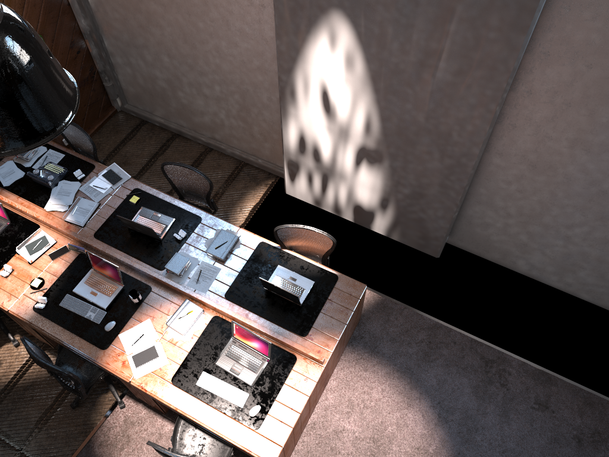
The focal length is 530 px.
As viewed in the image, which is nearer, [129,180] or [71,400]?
[71,400]

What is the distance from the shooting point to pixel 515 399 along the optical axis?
499cm

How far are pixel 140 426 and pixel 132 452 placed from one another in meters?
0.22

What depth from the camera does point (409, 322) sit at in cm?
542

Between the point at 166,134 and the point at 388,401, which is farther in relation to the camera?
the point at 166,134

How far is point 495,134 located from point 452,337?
2082mm

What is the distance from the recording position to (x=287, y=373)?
173 inches

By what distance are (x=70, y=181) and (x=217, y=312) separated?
7.36 feet

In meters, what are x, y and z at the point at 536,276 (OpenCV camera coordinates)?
(2.49, 0.52, 5.66)

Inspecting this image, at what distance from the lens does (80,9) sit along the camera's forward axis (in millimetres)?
5869

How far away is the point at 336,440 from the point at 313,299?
130 centimetres

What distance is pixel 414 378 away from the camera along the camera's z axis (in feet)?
16.7

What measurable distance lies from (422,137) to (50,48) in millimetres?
4218

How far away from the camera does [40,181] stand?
5.45 meters

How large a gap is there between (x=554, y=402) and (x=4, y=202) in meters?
5.71

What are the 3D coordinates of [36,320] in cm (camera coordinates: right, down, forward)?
(-237, 81, 467)

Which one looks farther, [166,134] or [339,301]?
[166,134]

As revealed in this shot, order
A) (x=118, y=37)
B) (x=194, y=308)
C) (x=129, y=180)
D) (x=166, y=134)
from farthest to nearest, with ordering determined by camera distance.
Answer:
(x=166, y=134), (x=118, y=37), (x=129, y=180), (x=194, y=308)

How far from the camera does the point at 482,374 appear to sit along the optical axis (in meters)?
5.12

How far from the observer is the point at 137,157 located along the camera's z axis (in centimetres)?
668

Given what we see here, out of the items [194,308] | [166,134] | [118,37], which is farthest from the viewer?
[166,134]

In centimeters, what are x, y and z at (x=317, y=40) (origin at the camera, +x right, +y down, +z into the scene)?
(11, -150, 421)

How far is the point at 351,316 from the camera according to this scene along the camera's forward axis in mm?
4705
